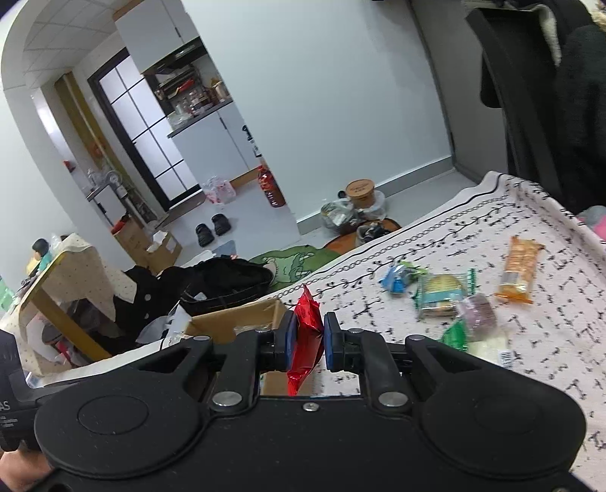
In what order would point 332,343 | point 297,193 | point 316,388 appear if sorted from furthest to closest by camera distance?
1. point 297,193
2. point 316,388
3. point 332,343

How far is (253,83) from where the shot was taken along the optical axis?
41.77 inches

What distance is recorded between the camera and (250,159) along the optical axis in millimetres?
2394

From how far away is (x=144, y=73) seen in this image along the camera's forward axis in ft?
6.26

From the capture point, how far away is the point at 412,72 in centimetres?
109.1

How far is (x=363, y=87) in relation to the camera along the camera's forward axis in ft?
3.70

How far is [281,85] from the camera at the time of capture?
1086 mm

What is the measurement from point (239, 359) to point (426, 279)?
0.30m

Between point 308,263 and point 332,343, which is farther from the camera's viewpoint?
point 308,263

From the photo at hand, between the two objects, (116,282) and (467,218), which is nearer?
(467,218)

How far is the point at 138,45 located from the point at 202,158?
134.7 centimetres

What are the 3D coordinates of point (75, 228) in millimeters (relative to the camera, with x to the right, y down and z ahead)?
(-1333, -116, 1177)

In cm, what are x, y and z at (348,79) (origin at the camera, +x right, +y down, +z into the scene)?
(16.2, -75.8, 109.9)

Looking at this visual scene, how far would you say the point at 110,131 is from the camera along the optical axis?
7.632ft

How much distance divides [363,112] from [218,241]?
1.22 metres

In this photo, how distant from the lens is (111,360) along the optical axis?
51.7cm

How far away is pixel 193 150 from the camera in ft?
7.38

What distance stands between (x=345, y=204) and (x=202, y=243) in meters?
1.06

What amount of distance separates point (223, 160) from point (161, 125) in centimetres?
96.0

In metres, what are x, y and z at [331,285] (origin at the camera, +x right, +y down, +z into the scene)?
(0.030, 0.055, 0.424)

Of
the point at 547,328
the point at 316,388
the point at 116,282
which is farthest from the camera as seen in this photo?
the point at 116,282

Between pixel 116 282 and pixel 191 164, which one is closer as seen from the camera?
pixel 116 282

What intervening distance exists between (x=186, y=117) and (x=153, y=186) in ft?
3.64
